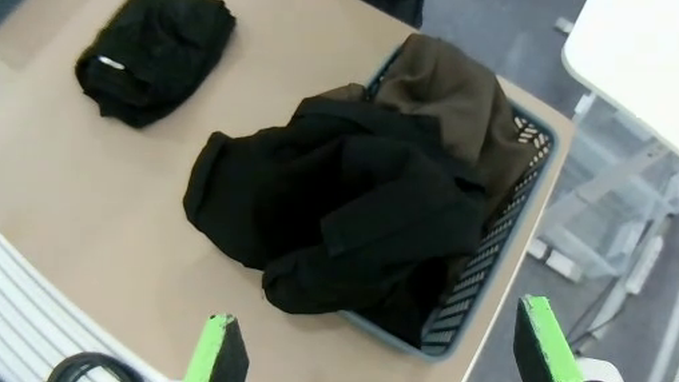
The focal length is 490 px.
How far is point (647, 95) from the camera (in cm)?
79.1
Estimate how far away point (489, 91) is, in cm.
50.7
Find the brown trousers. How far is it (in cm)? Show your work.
Position in the image: (448, 102)
Edges: (398, 51), (521, 176)
Size in pixels = √((521 - 398)² + (176 - 51)²) = 175 px
Physical size ≈ 19.2 cm
Distance = focal length · physical size / size in pixels = 490 · 19.2 / 175 = 53.8 cm
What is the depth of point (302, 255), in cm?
35.1
